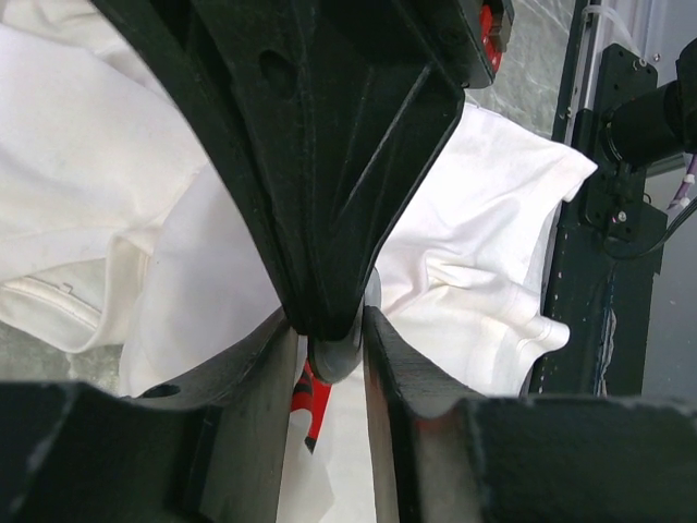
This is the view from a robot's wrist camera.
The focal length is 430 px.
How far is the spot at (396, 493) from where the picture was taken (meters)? It's roughly 0.065 m from the lens.
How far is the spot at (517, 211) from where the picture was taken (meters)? It's roughly 0.369 m from the lens.
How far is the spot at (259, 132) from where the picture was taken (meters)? It's roughly 0.083 m from the lens.
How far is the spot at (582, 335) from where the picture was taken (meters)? It's roughly 0.379 m from the lens.
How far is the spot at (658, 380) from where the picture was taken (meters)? It's roughly 0.405 m from the lens.
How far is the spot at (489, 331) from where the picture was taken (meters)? It's roughly 0.340 m from the lens.
